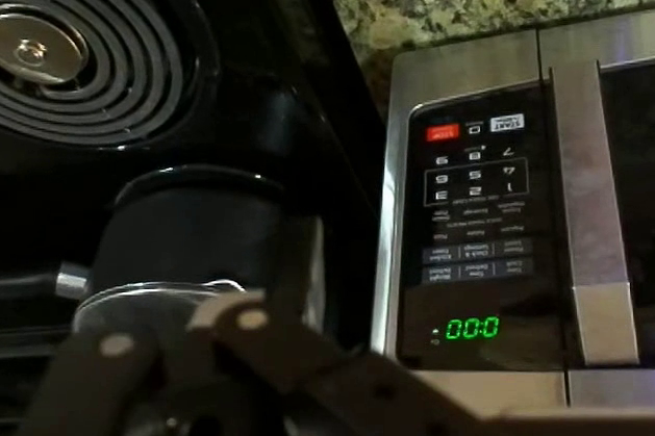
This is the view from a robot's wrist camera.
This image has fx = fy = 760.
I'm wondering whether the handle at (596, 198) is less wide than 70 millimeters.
yes
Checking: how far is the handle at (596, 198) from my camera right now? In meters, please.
I'd estimate 0.409 meters.
